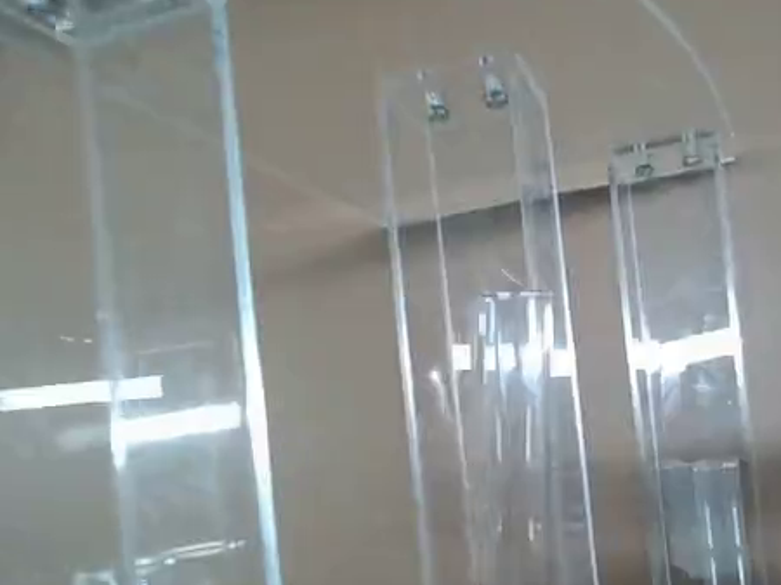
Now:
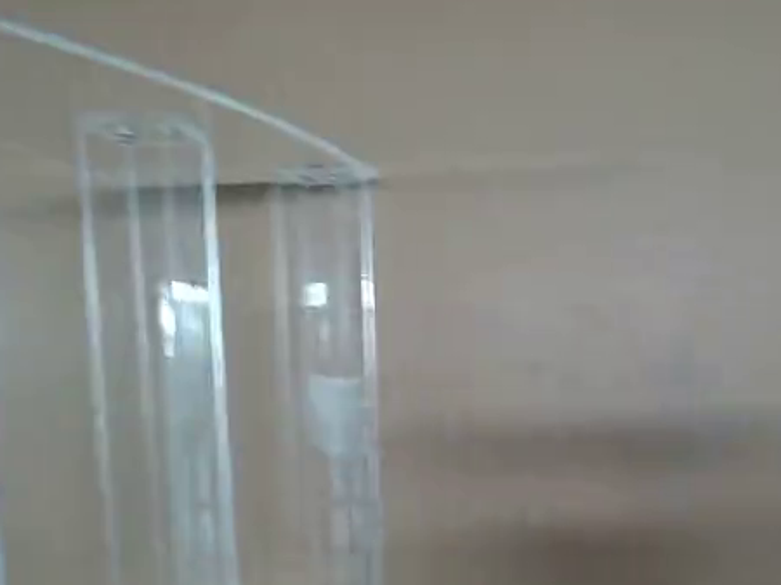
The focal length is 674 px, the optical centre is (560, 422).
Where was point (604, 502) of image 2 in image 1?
out of view
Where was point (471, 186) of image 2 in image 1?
out of view
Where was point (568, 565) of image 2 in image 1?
out of view
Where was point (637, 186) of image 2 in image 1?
out of view
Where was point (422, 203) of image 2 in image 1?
out of view
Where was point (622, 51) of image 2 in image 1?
out of view
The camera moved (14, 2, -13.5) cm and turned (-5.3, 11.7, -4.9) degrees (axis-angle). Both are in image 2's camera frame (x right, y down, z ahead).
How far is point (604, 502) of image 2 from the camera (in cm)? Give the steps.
In image 1: out of view, so can't triangulate
Estimated depth: about 41.9 cm
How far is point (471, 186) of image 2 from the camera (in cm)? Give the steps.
In image 1: out of view, so can't triangulate
Estimated depth: about 40.8 cm
